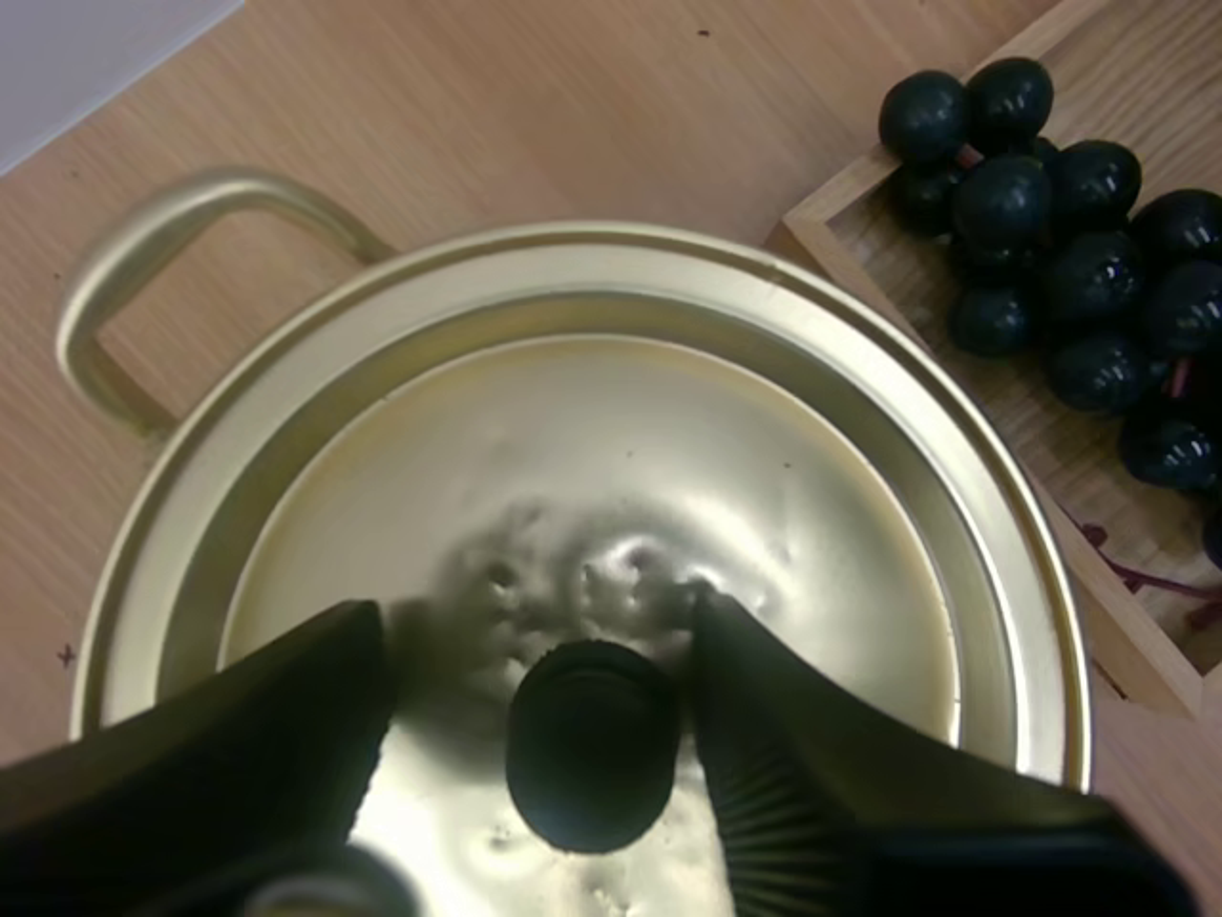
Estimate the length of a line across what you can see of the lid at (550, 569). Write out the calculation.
Real size ≈ 16.3 cm
Endpoints: (106, 573), (1061, 566)
Apparent size = sqrt((1061 - 106)^2 + (573 - 566)^2) = 955 px
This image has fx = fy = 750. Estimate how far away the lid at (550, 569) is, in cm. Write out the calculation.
Depth = focal length * real size / apparent size = 750 * 16.3 / 955 = 12.8 cm
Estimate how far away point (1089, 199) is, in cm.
16.9
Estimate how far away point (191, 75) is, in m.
0.210
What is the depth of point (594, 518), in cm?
12.9
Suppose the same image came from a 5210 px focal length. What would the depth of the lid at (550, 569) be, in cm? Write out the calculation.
Depth = focal length * real size / apparent size = 5210 * 16.3 / 955 = 88.9 cm
